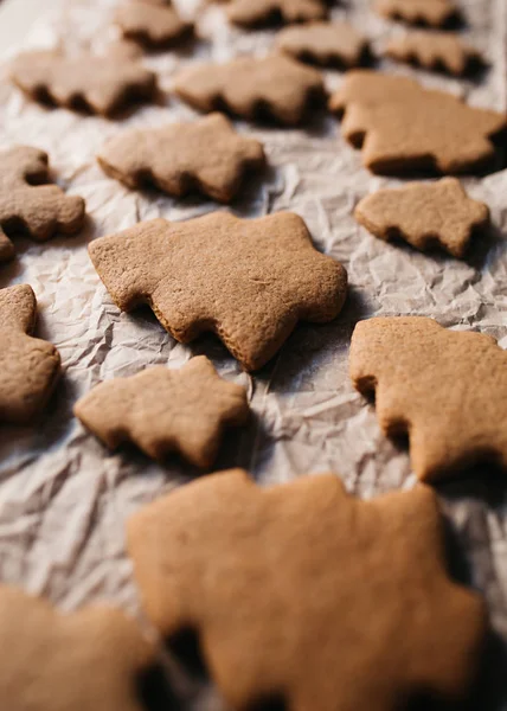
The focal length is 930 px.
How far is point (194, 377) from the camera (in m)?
0.289
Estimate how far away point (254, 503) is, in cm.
26.0
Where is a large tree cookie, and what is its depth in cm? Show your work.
Position in the image: (224, 279)
Edges: (91, 260), (345, 293)
Size in the image = sqrt((345 - 91)**2 + (293 - 260)**2) = 256 px
True size ~ 8.6 cm
Distance = focal length * true size / size in the image = 930 * 8.6 / 256 = 31.2 cm
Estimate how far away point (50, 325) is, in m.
0.315
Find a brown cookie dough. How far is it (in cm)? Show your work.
Position in the image: (308, 590)
Edges: (127, 537), (482, 640)
Size in the image = sqrt((482 - 127)**2 + (640 - 537)**2) = 370 px
True size ~ 9.8 cm
Distance = focal length * true size / size in the image = 930 * 9.8 / 370 = 24.6 cm
